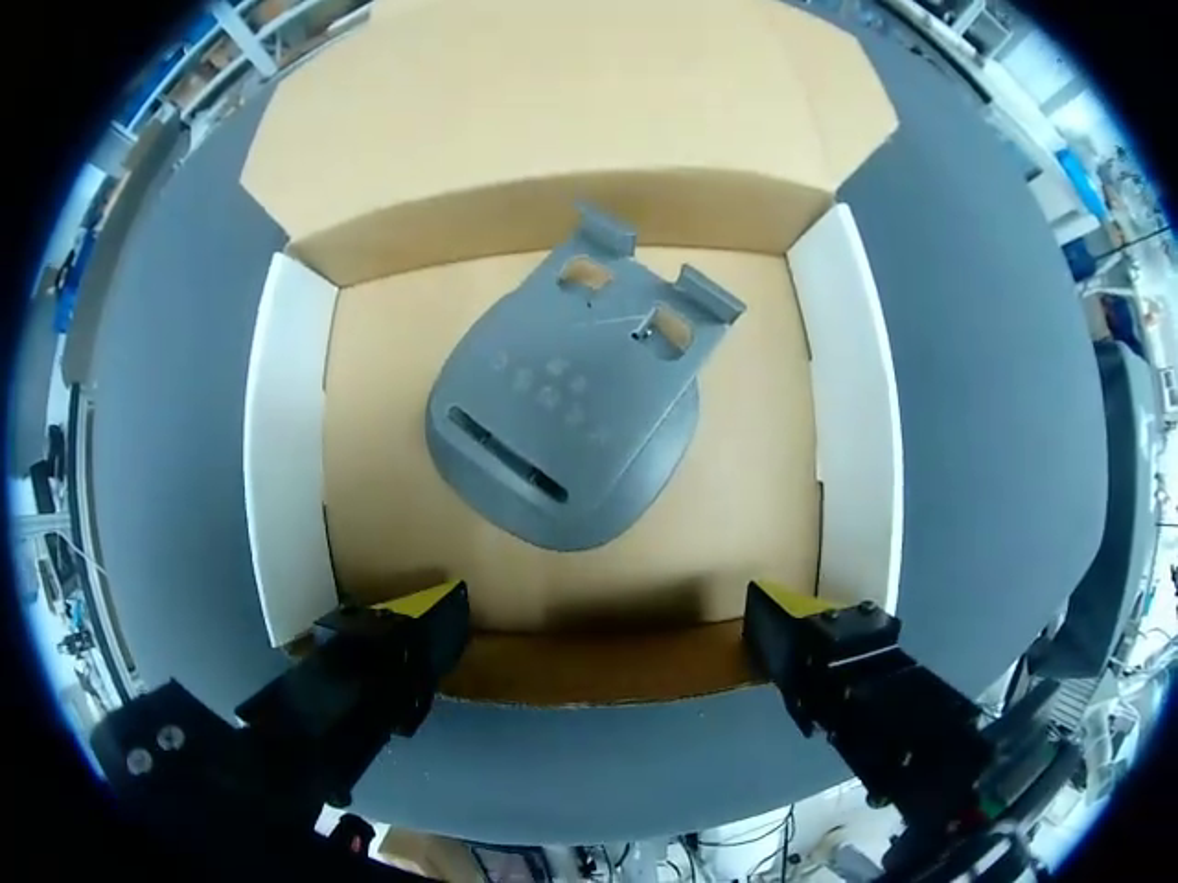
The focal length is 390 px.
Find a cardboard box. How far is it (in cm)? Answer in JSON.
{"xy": [291, 462], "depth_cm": 10.8}
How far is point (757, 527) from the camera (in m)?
0.128
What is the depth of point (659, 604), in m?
0.128
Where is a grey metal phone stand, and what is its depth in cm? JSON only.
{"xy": [562, 414], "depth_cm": 11.2}
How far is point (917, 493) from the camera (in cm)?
13.1
